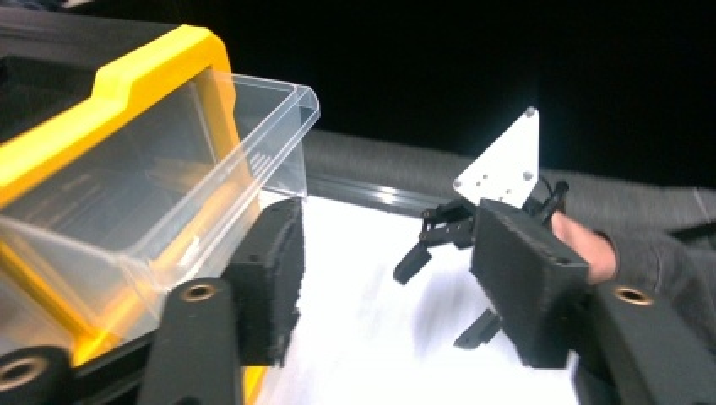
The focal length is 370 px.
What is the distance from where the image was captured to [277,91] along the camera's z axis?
18.5 cm

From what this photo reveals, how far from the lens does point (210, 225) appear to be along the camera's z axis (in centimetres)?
12.9

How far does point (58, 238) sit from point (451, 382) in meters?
0.35

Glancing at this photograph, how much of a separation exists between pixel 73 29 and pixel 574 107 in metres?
1.36

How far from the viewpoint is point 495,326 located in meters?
0.28

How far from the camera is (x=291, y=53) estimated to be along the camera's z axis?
138.0 cm

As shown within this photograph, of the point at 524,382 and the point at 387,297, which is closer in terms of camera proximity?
the point at 524,382

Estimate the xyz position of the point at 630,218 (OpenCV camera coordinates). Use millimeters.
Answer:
(1148, 71, 1517)

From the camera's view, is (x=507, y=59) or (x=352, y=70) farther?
(x=352, y=70)

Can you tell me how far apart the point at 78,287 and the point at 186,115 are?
10.5 cm

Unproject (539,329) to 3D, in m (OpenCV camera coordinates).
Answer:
(0.036, 0.025, 0.072)

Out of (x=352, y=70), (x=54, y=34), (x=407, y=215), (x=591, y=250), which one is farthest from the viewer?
(x=352, y=70)

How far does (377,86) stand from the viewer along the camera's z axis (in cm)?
138.1

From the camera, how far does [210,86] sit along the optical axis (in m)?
0.20

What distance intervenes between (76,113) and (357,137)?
154.6cm

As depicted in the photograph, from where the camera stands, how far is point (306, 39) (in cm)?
131.3

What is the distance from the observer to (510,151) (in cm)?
27.4
